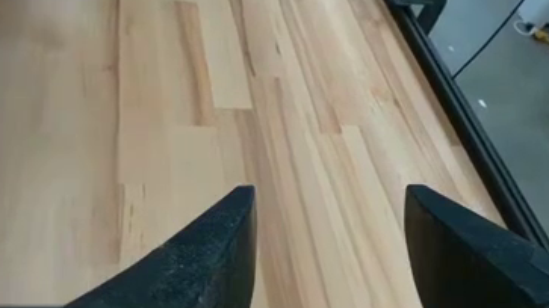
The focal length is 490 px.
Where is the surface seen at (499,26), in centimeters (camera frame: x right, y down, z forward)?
(124.1, -70.2, 259.8)

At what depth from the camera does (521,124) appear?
2103 millimetres

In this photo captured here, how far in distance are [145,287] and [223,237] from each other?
0.058ft

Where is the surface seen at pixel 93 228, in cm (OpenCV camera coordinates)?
(-14.1, 5.8, 39.3)

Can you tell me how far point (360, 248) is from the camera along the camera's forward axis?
1.478 ft

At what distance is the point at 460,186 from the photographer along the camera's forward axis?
21.12 inches

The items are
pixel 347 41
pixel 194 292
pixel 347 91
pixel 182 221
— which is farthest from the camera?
pixel 347 41

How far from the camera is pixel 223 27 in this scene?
592mm

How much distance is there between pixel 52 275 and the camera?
363 mm

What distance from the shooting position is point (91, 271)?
37.3 centimetres

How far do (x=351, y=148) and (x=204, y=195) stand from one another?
0.173 meters

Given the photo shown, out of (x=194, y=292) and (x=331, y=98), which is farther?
(x=331, y=98)

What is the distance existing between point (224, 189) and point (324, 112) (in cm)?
16.2

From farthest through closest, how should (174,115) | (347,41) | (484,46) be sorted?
1. (484,46)
2. (347,41)
3. (174,115)

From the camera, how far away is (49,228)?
0.383 metres

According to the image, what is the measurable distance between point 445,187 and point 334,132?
5.27 inches

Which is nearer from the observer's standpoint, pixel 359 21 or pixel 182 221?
pixel 182 221

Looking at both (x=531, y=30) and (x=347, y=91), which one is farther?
(x=531, y=30)

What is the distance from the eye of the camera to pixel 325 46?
0.626 m

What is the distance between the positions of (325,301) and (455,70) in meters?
2.050

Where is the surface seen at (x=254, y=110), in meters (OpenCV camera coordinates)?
(-0.020, -0.046, 0.520)

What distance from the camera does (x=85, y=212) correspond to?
0.399 metres

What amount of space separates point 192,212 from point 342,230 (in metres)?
0.138
